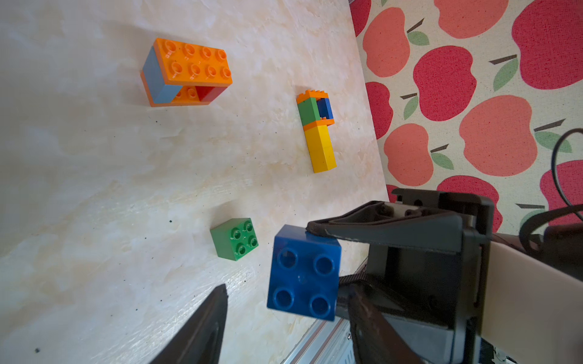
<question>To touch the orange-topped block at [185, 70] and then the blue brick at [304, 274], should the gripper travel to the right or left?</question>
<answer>Right.</answer>
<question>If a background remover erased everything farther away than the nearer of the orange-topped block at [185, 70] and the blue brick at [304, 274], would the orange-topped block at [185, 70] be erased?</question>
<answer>Yes.</answer>
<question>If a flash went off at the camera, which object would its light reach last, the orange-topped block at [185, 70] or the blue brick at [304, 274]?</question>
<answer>The orange-topped block.</answer>
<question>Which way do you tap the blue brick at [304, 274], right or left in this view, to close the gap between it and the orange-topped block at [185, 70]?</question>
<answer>Left.</answer>
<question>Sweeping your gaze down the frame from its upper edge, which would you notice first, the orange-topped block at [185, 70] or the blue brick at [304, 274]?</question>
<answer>The orange-topped block.</answer>
